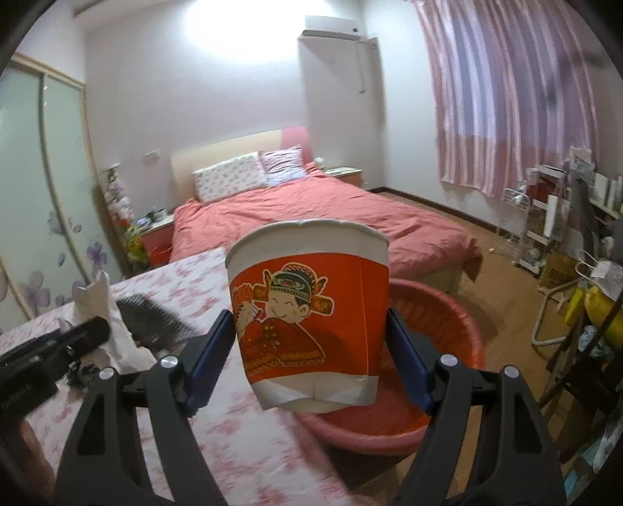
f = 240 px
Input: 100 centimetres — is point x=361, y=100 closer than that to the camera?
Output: no
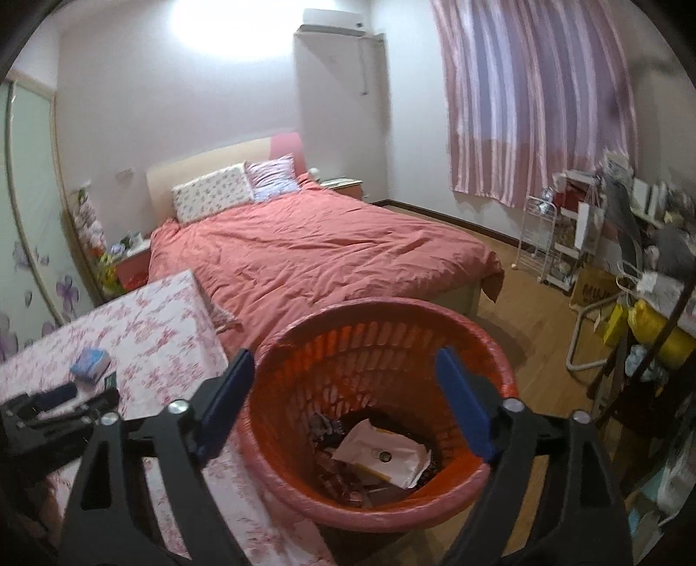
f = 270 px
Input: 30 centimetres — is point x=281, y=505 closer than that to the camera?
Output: yes
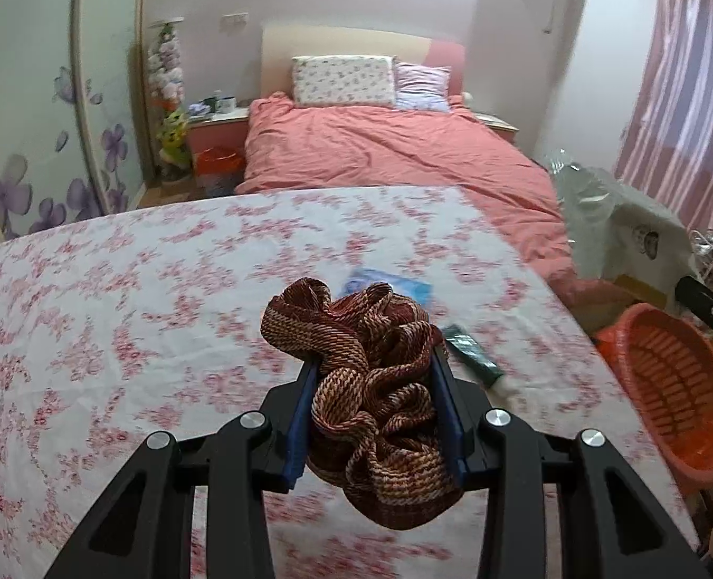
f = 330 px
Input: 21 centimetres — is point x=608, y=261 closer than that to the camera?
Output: yes
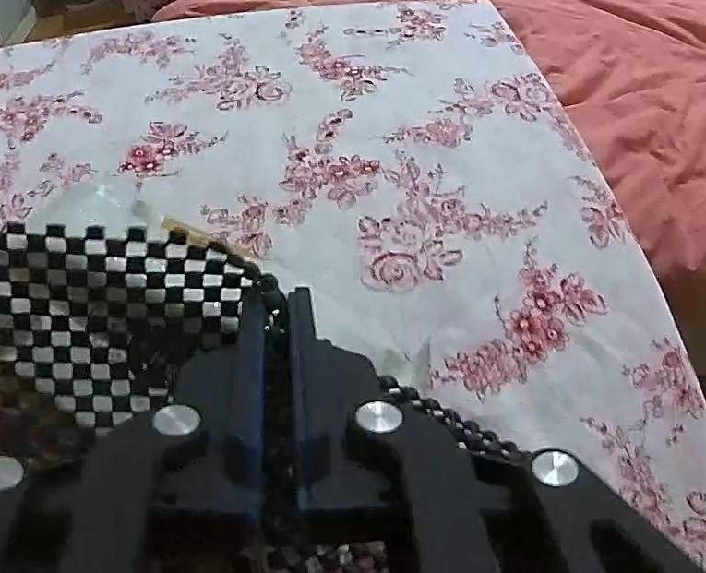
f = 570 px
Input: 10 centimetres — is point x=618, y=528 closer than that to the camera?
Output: yes
